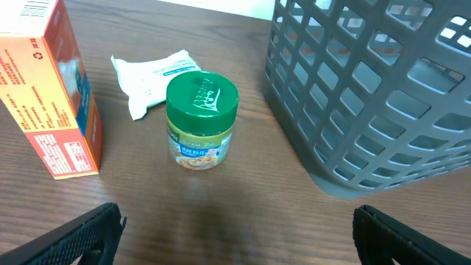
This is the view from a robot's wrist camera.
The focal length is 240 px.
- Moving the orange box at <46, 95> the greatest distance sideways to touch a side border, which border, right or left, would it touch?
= right
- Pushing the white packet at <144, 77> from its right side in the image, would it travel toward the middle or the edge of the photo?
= the edge
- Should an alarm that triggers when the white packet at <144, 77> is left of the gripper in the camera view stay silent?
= no
